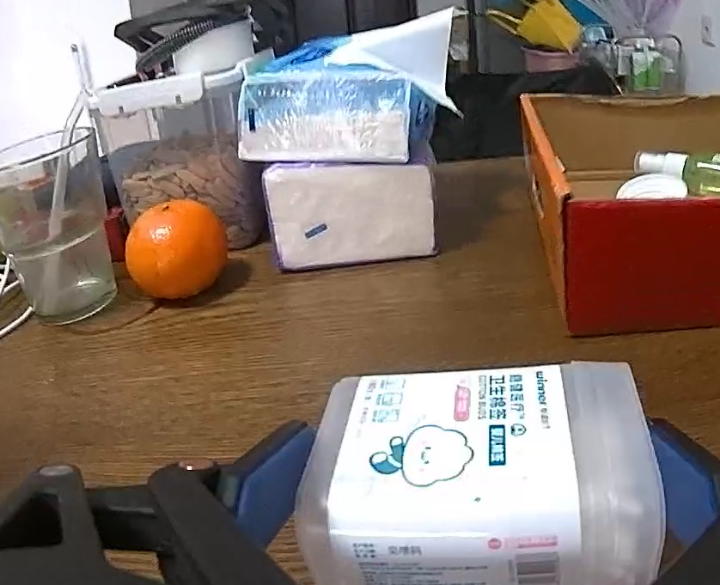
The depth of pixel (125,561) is 8.2 inches.
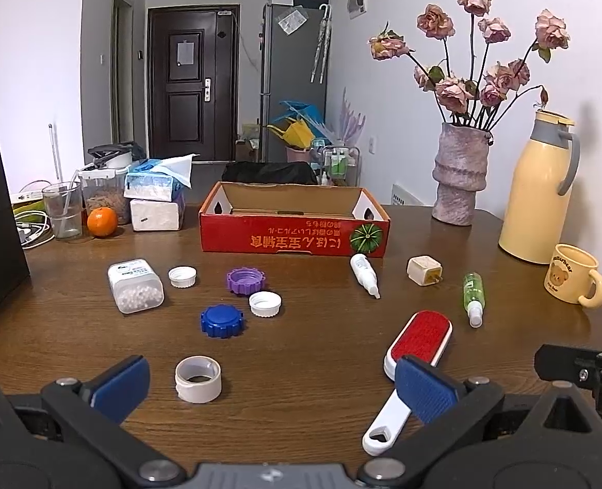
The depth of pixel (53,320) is 17.2 inches.
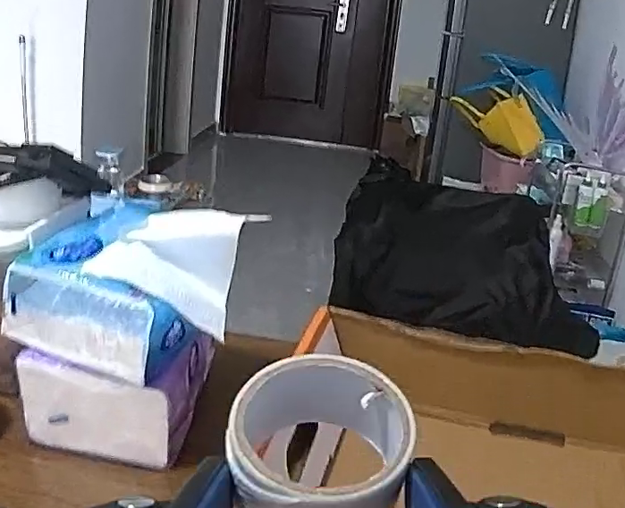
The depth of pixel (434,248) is 59.3 inches.
